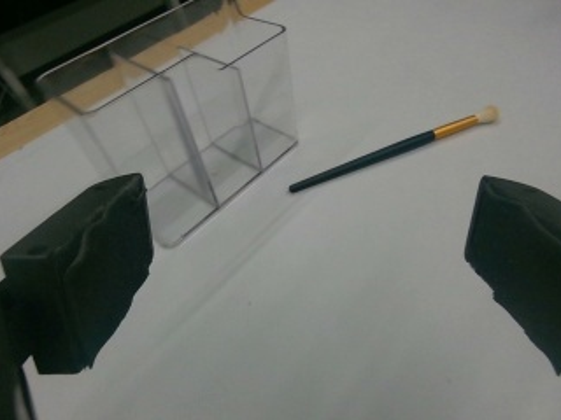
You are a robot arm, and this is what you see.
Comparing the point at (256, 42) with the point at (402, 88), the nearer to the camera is the point at (256, 42).
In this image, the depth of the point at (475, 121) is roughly 10.6 in.
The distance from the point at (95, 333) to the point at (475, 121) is 10.9 in.
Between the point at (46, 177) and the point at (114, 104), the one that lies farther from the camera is the point at (46, 177).
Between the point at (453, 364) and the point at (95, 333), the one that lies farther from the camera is the point at (453, 364).
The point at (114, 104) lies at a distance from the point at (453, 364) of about 7.5 in.
